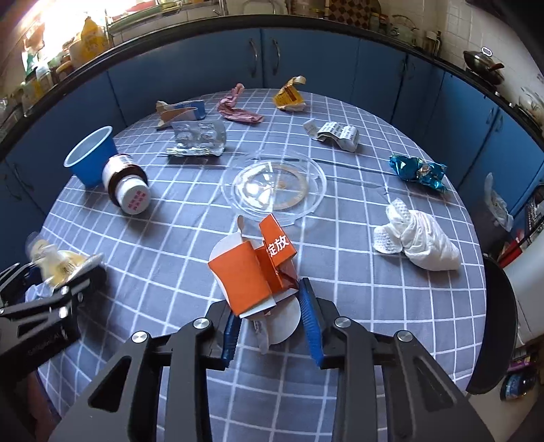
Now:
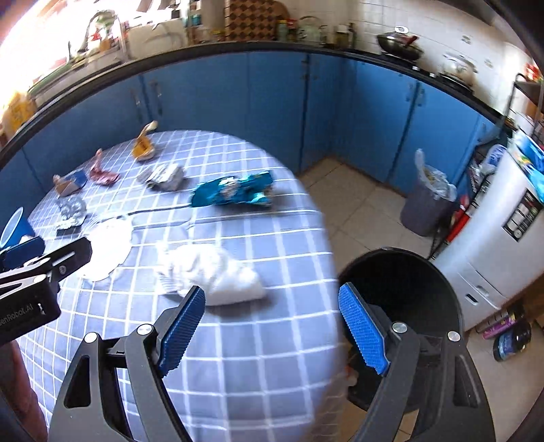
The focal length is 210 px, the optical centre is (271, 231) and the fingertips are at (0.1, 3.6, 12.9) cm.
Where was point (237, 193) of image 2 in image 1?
[427, 176]
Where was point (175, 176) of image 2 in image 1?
[355, 138]
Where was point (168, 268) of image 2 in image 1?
[409, 228]
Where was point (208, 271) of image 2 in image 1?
[440, 238]
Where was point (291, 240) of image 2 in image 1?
[459, 228]
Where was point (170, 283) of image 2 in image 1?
[394, 244]
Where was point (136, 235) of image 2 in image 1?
[323, 185]
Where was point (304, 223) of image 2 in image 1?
[464, 217]
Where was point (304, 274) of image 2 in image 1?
[471, 257]
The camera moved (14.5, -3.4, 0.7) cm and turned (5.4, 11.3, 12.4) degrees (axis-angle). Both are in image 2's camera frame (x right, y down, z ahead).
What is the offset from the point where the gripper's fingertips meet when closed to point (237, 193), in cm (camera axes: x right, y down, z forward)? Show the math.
Match in image 1: (427, 176)
Lens distortion: too large to triangulate
Estimated depth ≈ 19.7 cm
Right of the camera = (x - centre x) · depth / focal length = (237 - 271) · 19.7 / 210 = -3.2 cm
Down from the camera = (y - centre y) · depth / focal length = (193 - 231) · 19.7 / 210 = -3.6 cm
Offset = (right, down, depth) - fingertips = (-3.2, -3.6, 19.7) - (0.1, 3.6, 12.9) = (-3.3, -7.2, 6.8) cm
Would closing now pinch that exact spot? no
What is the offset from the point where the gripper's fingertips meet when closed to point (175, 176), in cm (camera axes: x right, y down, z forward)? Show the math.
Match in image 1: (355, 138)
Lens distortion: too large to triangulate
Estimated depth ≈ 22.6 cm
Right of the camera ≈ -11.6 cm
Down from the camera ≈ -6.6 cm
Offset = (right, down, depth) - fingertips = (-11.6, -6.6, 22.6) - (0.1, 3.6, 12.9) = (-11.7, -10.2, 9.7) cm
Would closing now pinch that exact spot? no
